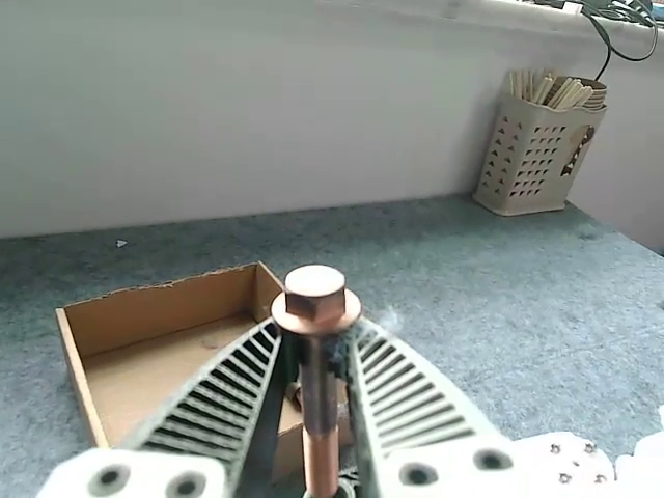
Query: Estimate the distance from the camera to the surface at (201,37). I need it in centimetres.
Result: 43.1 cm
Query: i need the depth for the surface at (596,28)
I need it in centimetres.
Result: 59.2 cm
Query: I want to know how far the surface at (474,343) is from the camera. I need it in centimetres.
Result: 42.0 cm
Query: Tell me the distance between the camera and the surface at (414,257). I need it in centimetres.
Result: 53.3 cm
